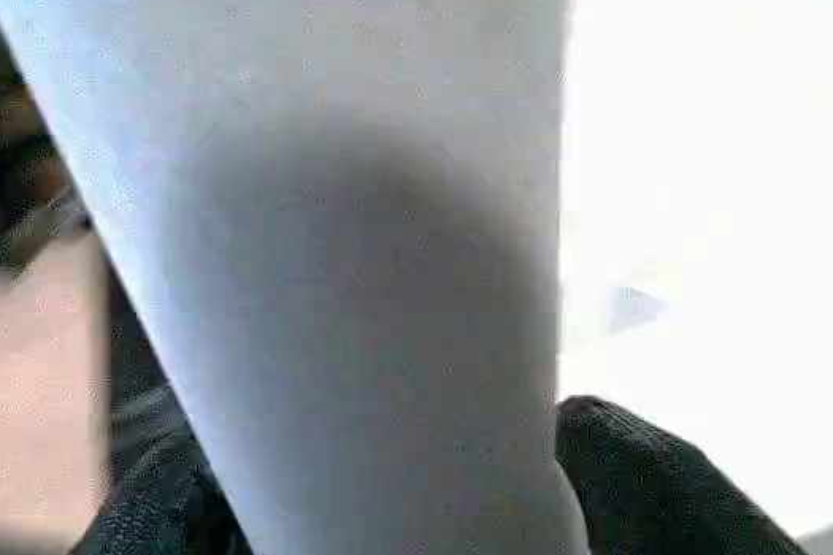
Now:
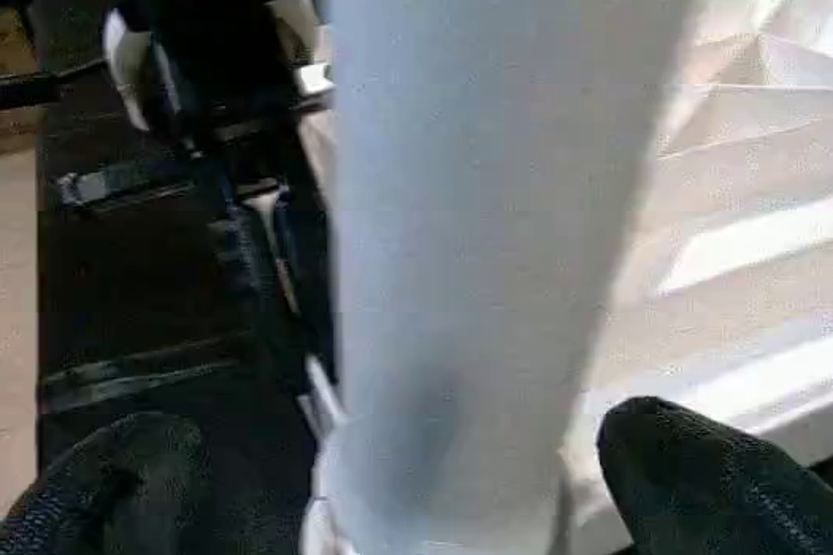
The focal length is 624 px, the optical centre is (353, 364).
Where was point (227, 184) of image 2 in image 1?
hidden
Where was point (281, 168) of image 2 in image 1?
hidden
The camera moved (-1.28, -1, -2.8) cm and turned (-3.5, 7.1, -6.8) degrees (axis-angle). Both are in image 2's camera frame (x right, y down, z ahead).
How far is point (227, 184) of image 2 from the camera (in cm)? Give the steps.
In image 1: hidden, so can't triangulate
Depth ≈ 19.2 cm
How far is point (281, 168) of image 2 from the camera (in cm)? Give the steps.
In image 1: hidden, so can't triangulate
Depth ≈ 19.4 cm
